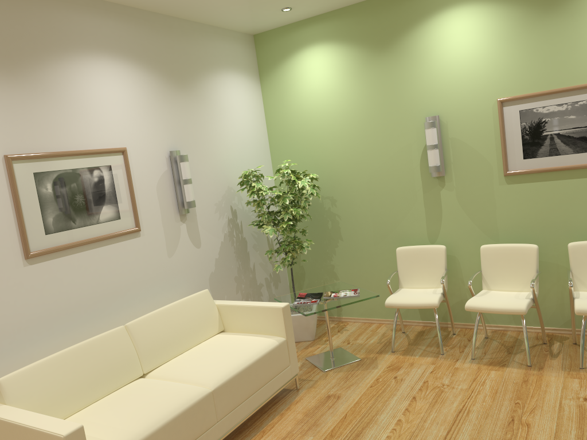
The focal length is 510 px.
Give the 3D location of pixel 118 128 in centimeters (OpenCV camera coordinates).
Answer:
(-141, -74, 410)

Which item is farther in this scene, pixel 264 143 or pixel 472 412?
pixel 264 143

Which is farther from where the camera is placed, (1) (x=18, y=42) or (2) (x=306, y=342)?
(2) (x=306, y=342)

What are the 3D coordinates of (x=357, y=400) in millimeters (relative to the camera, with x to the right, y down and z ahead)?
(497, 1390, 3919)

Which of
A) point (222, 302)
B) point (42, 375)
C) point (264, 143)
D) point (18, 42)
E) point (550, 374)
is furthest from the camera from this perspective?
point (264, 143)

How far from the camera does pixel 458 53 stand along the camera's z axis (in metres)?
4.68

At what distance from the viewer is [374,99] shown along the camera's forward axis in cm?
517

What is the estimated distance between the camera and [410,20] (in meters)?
4.85

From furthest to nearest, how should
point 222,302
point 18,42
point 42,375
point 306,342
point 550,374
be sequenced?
point 306,342 → point 222,302 → point 550,374 → point 18,42 → point 42,375

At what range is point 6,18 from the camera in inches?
133

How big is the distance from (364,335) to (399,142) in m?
2.01

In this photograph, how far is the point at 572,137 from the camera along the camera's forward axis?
4321 mm

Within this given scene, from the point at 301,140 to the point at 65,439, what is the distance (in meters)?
3.97

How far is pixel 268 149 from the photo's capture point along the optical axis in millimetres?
5902

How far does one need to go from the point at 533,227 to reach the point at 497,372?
138cm

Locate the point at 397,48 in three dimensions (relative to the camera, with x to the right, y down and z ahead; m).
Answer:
(1.02, -1.67, 4.96)

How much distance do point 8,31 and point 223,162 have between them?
89.4 inches

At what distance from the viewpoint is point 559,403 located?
3.48 metres

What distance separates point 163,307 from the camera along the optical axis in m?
4.01

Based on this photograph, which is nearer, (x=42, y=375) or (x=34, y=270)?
(x=42, y=375)

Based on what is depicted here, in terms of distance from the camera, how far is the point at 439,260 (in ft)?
16.1

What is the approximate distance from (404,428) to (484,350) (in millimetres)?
1444

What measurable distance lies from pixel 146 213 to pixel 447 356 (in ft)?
9.49
